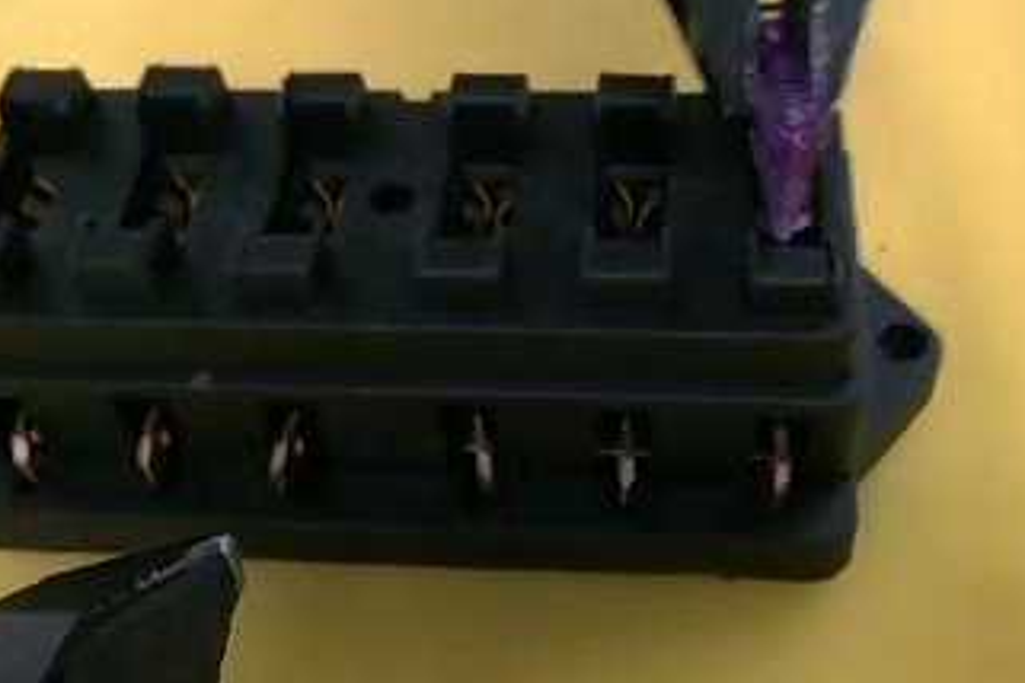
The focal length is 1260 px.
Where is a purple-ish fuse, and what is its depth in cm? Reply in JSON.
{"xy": [793, 129], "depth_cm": 11.0}
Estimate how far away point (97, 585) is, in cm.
8.4
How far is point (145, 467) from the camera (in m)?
0.130
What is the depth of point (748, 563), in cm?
12.9
